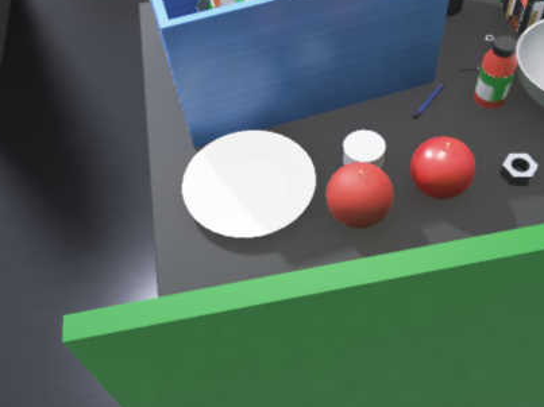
the nut at (520, 163) distance to camera:
816mm.
the cap at (363, 148) distance to camera:
822mm.
the bottle at (496, 73) distance to camera:
833mm.
pixel (266, 117) distance to camera:
881mm.
